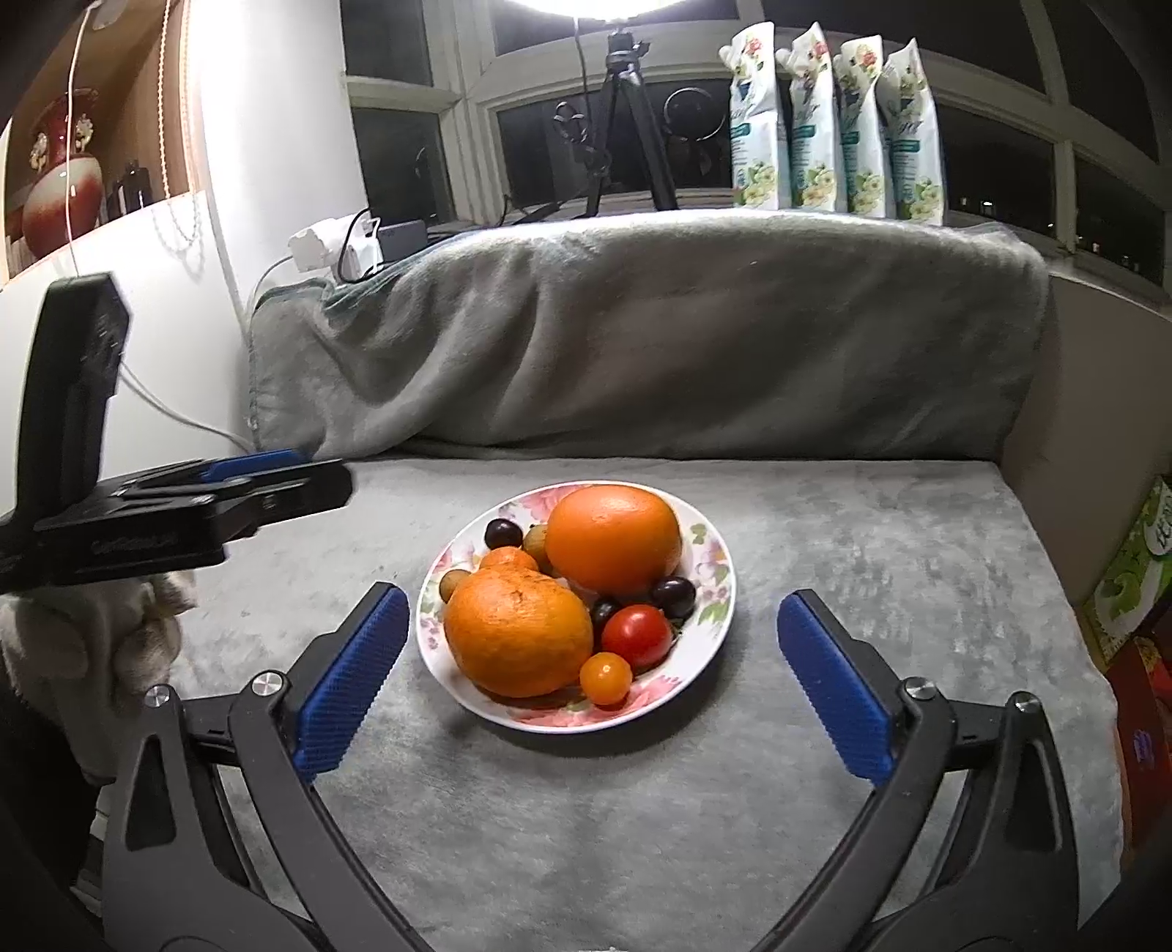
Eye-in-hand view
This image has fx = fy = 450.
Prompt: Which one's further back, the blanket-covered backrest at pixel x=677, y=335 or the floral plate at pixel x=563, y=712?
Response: blanket-covered backrest

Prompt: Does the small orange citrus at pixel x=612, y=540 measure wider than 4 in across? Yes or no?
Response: No.

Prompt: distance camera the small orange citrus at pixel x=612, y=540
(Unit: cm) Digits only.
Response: 22.8

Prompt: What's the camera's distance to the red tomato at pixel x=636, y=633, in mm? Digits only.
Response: 202

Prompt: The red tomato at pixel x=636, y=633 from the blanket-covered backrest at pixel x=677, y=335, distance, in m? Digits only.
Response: 0.214

